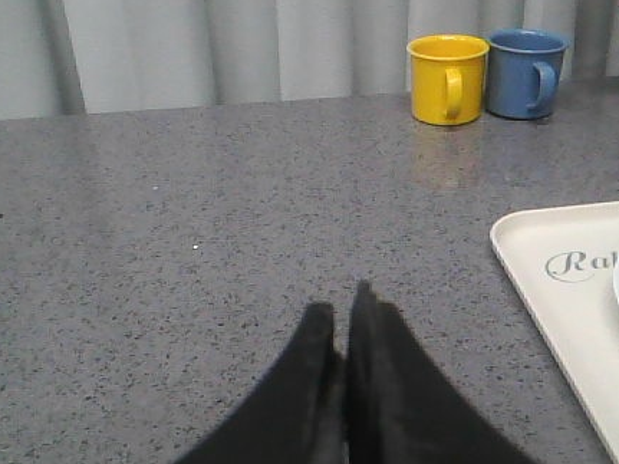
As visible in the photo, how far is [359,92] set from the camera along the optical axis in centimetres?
74.4

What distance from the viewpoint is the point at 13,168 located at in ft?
2.054

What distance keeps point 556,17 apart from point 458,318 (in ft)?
1.416

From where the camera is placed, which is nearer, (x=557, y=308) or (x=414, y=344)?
(x=414, y=344)

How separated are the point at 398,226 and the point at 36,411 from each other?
10.06 inches

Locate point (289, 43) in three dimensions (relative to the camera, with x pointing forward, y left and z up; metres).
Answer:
(0.704, 0.020, 0.190)

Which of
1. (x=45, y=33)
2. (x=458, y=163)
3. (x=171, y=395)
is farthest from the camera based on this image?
(x=45, y=33)

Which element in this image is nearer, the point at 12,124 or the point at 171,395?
the point at 171,395

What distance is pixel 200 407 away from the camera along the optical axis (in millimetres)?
360

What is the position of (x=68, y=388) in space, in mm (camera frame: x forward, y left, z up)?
(380, 124, -80)

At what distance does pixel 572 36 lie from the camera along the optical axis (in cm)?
71.9

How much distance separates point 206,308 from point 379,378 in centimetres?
34.6

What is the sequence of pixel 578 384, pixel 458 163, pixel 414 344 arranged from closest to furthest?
1. pixel 414 344
2. pixel 578 384
3. pixel 458 163

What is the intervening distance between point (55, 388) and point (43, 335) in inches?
1.93

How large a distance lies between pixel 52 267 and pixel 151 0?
0.312 meters

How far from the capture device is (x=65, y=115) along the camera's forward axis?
0.732 m

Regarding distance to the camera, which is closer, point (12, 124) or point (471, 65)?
point (471, 65)

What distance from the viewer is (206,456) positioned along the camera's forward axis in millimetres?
75

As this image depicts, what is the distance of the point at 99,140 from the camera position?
0.669 metres

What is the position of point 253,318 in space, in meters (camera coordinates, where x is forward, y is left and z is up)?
(0.418, 0.032, -0.050)

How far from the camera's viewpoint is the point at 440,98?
63.1 cm

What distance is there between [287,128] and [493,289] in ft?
1.014

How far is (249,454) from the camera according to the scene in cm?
7.4
